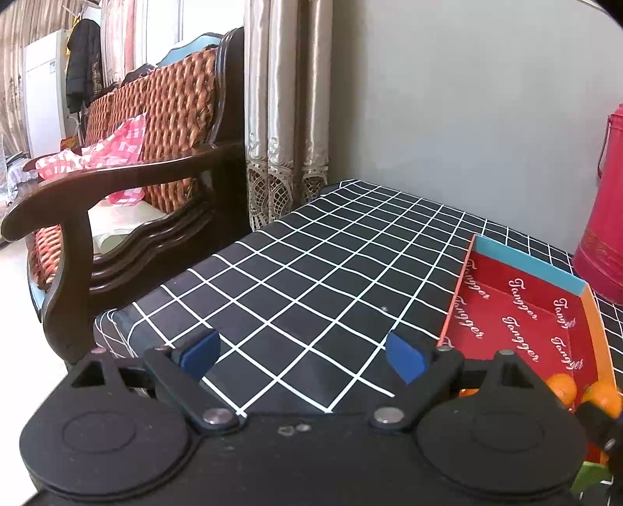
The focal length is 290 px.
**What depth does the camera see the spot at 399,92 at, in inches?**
I'd say 19 inches.

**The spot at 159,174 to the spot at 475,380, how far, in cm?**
roughly 58 centimeters

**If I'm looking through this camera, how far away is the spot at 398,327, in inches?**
Maybe 10 inches.

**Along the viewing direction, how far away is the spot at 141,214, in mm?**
Approximately 679 millimeters.

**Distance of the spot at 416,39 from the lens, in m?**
Roughly 0.41 meters from the viewpoint.

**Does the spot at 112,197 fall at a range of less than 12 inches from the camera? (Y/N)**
N

